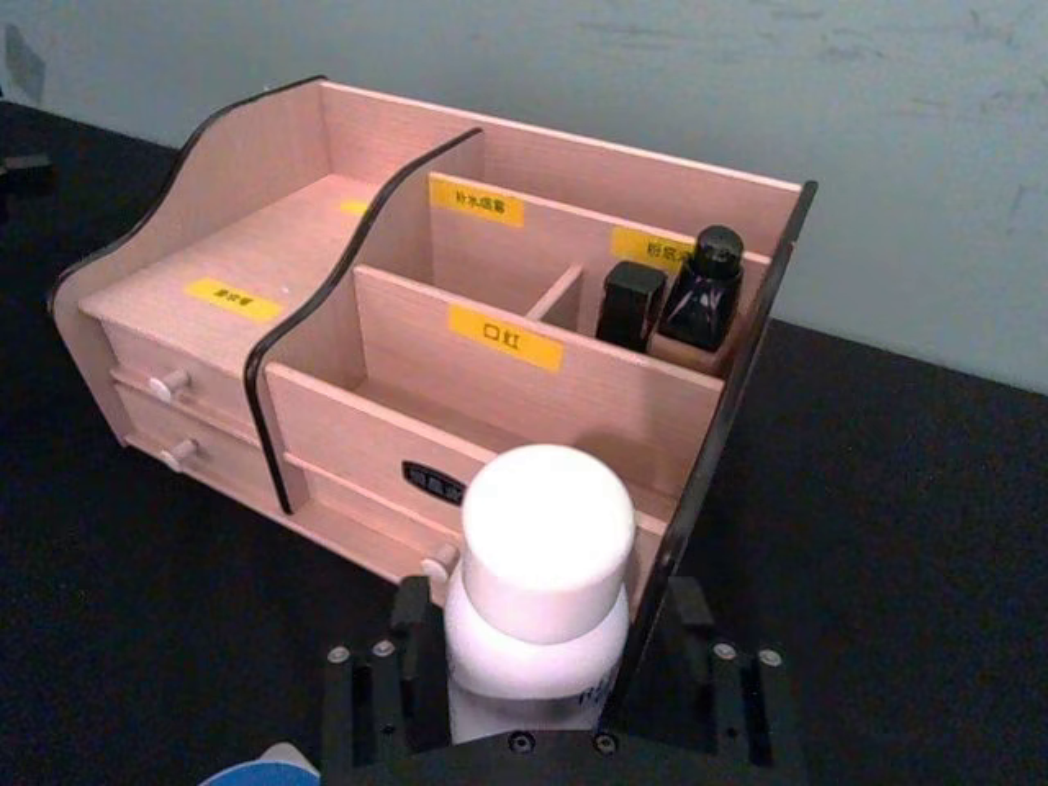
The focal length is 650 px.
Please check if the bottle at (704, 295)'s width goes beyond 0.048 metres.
No.
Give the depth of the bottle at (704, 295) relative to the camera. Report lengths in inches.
9.0 inches.
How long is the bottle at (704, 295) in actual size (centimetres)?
4.3 centimetres.
